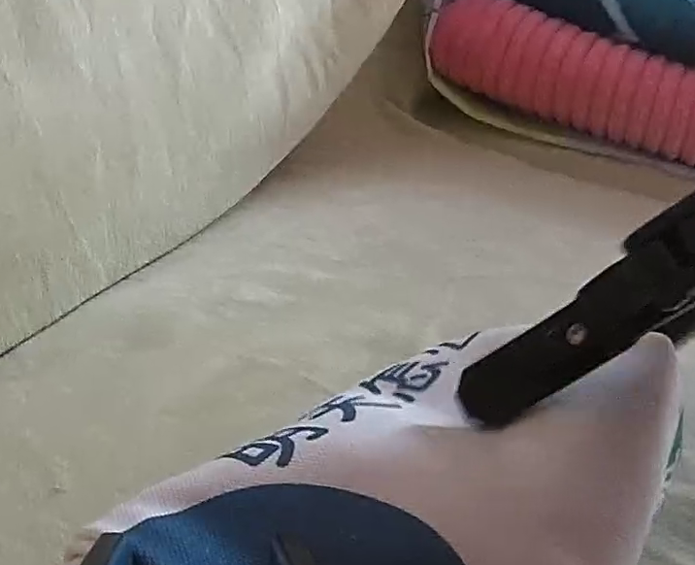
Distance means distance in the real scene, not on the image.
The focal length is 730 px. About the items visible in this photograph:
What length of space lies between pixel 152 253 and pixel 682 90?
1.564 ft

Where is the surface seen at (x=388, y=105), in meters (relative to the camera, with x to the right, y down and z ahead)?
(0.042, -0.164, 0.664)

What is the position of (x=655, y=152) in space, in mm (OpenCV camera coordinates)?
(280, -123, 611)

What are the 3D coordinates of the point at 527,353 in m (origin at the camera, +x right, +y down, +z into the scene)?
(0.051, 0.019, 0.201)

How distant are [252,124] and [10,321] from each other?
21.9 cm

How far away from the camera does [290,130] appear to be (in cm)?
52.9

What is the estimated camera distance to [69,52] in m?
0.354

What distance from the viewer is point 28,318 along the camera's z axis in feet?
1.190

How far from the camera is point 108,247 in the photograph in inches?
15.85

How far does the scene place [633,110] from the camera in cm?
60.8

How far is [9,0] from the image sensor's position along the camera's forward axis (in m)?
0.317

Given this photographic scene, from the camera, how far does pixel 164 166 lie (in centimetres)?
42.8

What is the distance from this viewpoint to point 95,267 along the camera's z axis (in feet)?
1.301

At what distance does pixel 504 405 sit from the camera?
20.1cm
